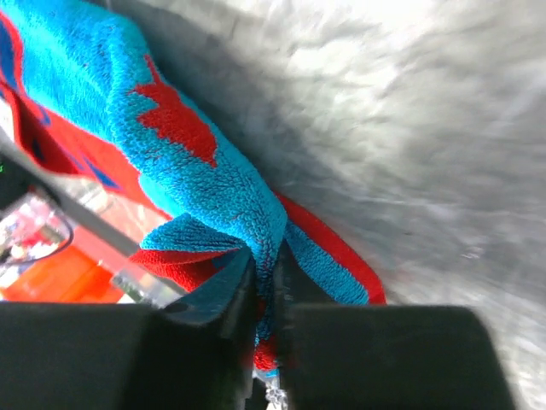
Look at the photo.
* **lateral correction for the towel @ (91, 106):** Left
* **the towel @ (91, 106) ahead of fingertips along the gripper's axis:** 0.044 m
